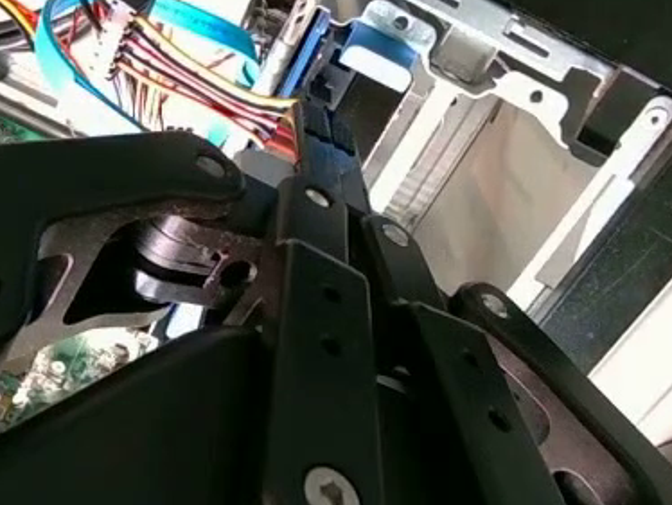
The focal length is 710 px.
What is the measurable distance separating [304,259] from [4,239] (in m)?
0.041

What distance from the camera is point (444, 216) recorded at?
1.056ft

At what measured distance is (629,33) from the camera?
0.469 feet

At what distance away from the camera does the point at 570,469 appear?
106 millimetres

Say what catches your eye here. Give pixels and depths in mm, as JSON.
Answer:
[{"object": "blue rail", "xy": [376, 44], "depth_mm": 156}]

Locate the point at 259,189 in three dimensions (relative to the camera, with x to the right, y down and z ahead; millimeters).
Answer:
(-14, -11, 126)

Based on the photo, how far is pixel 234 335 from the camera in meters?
0.089

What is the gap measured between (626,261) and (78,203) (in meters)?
0.127

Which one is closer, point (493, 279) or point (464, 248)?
point (493, 279)

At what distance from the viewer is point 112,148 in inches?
3.93

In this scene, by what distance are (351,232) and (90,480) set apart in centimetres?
8.3

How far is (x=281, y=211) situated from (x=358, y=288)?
2.6 cm

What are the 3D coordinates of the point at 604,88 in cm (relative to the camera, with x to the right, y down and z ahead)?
(5.7, -3.5, 15.5)

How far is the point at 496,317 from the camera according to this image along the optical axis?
12.2 cm

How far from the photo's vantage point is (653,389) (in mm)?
404

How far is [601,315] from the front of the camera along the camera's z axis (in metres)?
0.174

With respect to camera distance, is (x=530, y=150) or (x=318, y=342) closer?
(x=318, y=342)

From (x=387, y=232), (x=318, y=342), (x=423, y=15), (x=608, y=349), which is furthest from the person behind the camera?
(x=608, y=349)
